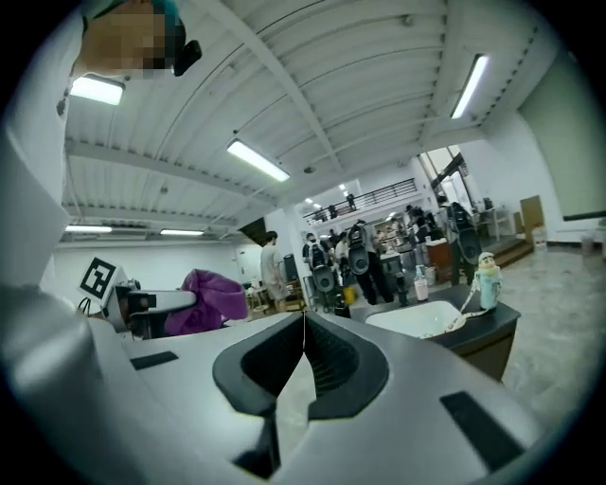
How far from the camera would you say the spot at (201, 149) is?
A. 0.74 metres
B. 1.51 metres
B
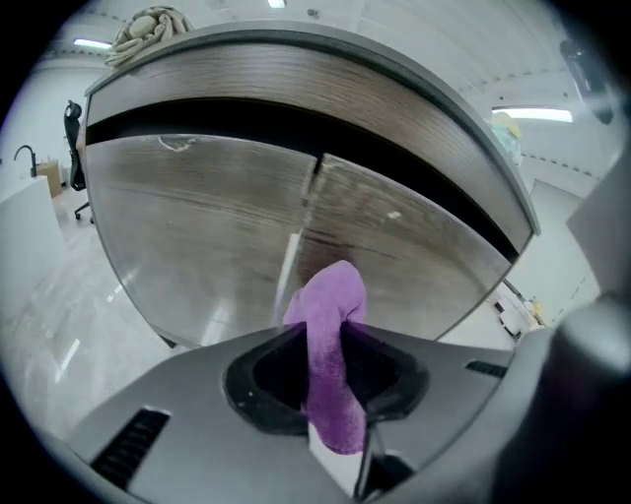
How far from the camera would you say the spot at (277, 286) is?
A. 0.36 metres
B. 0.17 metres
B
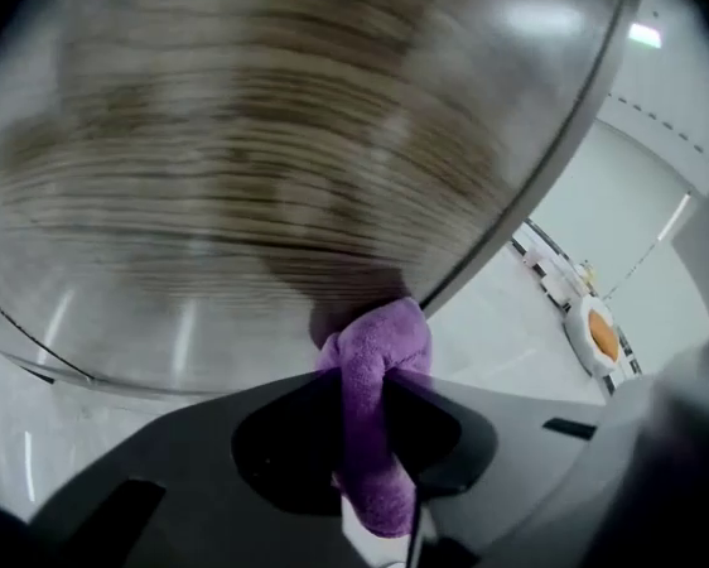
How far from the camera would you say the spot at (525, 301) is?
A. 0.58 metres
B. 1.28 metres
B
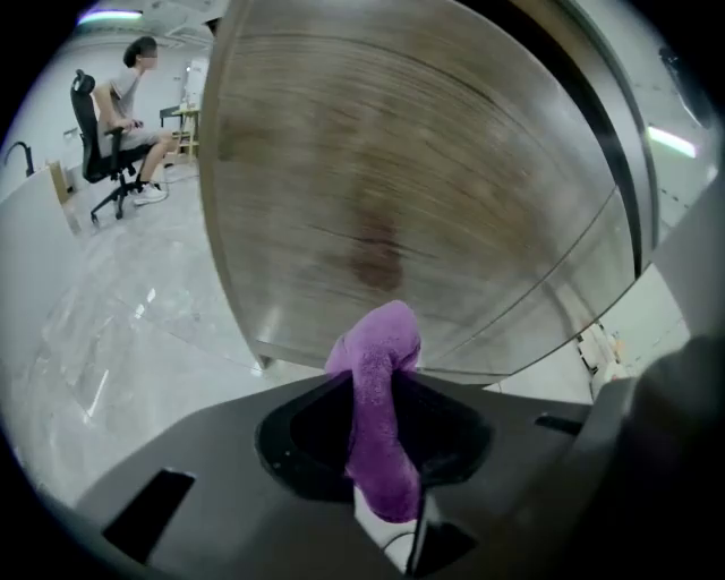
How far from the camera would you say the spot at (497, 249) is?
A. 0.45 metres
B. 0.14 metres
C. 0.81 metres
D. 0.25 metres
B
